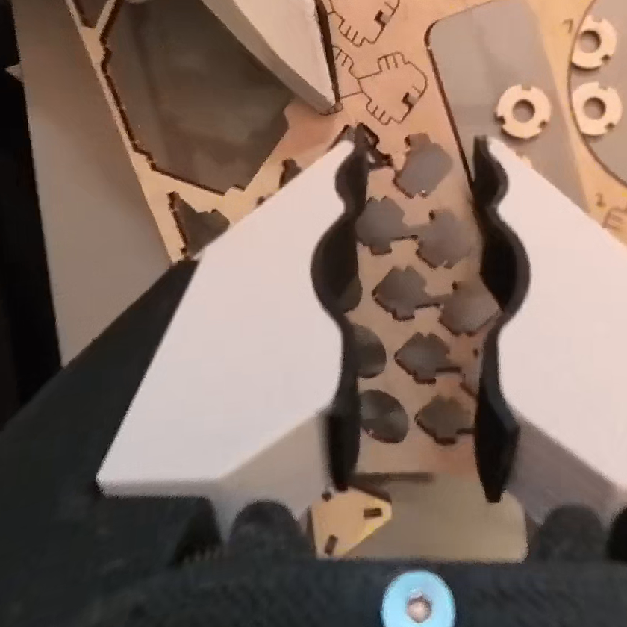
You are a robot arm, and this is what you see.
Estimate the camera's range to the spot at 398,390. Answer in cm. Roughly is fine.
about 17 cm

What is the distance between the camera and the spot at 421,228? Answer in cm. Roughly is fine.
about 14 cm

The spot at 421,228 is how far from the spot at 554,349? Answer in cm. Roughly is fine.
about 7 cm

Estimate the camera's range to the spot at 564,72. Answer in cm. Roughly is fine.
about 11 cm

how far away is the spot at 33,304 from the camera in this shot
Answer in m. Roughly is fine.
about 0.23 m

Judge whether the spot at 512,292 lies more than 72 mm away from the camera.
yes

